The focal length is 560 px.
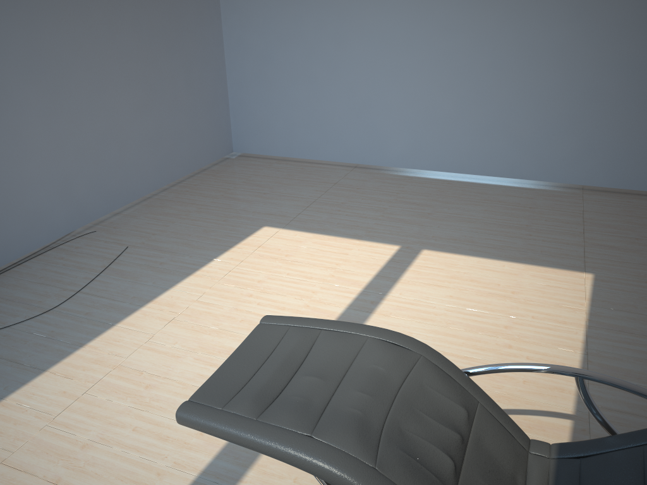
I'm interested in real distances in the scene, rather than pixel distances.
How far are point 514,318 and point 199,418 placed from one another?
2.33 metres

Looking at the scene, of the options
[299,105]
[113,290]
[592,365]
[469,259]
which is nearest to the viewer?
[592,365]

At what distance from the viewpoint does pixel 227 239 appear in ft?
15.1

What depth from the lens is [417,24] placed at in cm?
554

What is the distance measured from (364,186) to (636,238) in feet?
8.23

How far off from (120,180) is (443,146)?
10.7 feet

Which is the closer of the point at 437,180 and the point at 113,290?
the point at 113,290

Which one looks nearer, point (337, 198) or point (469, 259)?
point (469, 259)

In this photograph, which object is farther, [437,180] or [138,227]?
[437,180]

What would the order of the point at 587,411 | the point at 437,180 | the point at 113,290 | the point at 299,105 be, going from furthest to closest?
the point at 299,105
the point at 437,180
the point at 113,290
the point at 587,411

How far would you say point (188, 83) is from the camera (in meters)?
5.92

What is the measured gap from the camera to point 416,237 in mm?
4567

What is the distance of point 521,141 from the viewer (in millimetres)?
5599

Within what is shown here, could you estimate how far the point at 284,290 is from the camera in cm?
381

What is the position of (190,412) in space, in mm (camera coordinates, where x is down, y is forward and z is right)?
(519, 1714, -407)

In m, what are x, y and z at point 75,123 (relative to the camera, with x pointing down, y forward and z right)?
(-0.98, 4.60, -2.04)

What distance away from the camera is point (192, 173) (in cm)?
621

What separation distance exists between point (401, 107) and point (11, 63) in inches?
142

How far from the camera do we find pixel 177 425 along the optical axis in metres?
2.64

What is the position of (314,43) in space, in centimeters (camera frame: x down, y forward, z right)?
(-214, 601, -10)

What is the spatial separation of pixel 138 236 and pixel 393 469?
3671mm

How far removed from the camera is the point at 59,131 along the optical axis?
4457 millimetres

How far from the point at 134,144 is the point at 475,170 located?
3.44 meters
